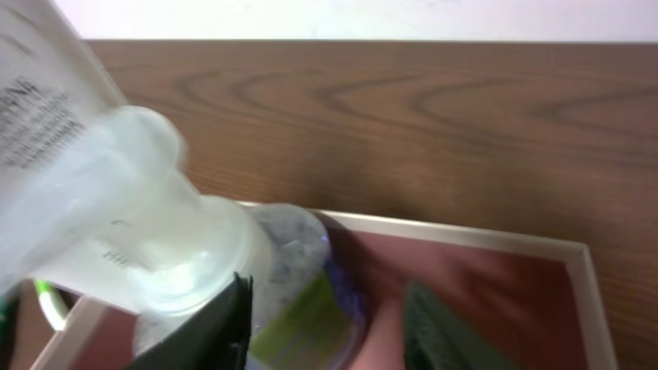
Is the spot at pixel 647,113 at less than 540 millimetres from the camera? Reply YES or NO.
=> YES
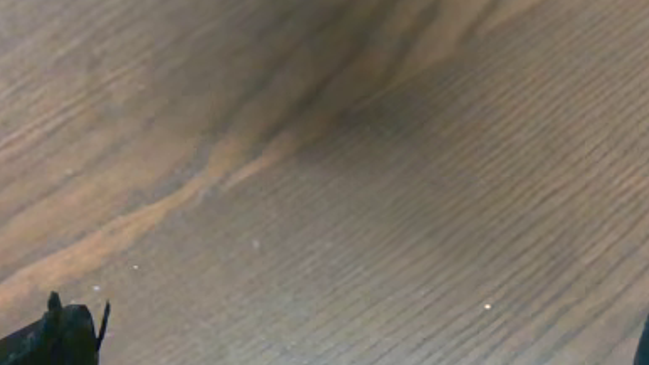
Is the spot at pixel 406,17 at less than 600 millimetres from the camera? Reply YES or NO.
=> YES
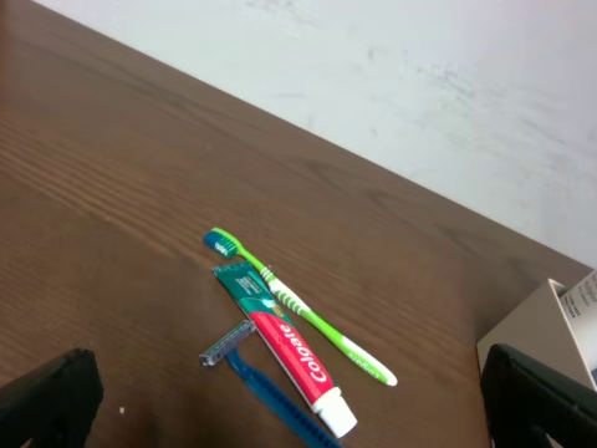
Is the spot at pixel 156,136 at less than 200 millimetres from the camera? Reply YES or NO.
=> NO
